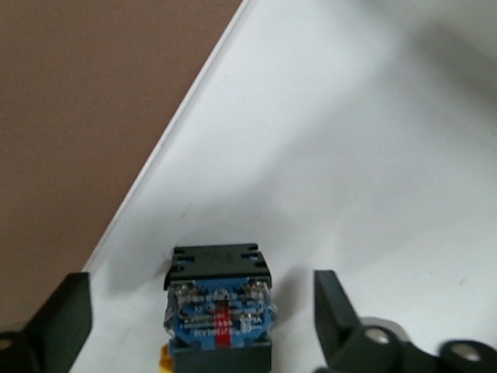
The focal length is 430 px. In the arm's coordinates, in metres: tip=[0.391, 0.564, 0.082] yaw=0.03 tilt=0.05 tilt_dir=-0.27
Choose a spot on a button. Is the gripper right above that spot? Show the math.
Button: pixel (218, 314)
Spot straight below the gripper: (202, 283)
Error right in the picture: about 0.006 m
Error up in the picture: about 0.000 m
Picture right, in the arm's axes = (cos(yaw), sin(yaw)) = (cos(0.03), sin(0.03)) = (1.000, 0.030)
Picture up, in the arm's axes = (-sin(yaw), cos(yaw)) = (-0.030, 1.000)
Move = error right * picture right + error up * picture up = 0.006 * (1.000, 0.030) + 0.000 * (-0.030, 1.000) = (0.006, 0.000) m
New position = tip + move = (0.391, 0.564) + (0.006, 0.000) = (0.397, 0.564) m
Distance to move = sqrt(0.006^2 + 0.000^2) = 0.006 m
Lined up (within 0.02 m)? 0.006 < 0.02, so yes
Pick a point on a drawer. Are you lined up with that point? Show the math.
Drawer: pixel (405, 115)
Spot straight below the gripper: (202, 283)
Error right in the picture: about 0.083 m
Error up in the picture: about 0.063 m
Picture right, in the arm's axes = (cos(yaw), sin(yaw)) = (cos(0.03), sin(0.03)) = (1.000, 0.030)
Picture up, in the arm's axes = (-sin(yaw), cos(yaw)) = (-0.030, 1.000)
Move = error right * picture right + error up * picture up = 0.083 * (1.000, 0.030) + 0.063 * (-0.030, 1.000) = (0.081, 0.065) m
New position = tip + move = (0.391, 0.564) + (0.081, 0.065) = (0.472, 0.629) m
Distance to move = sqrt(0.081^2 + 0.065^2) = 0.104 m
Lined up (within 0.02 m)? 0.104 >= 0.02, so no
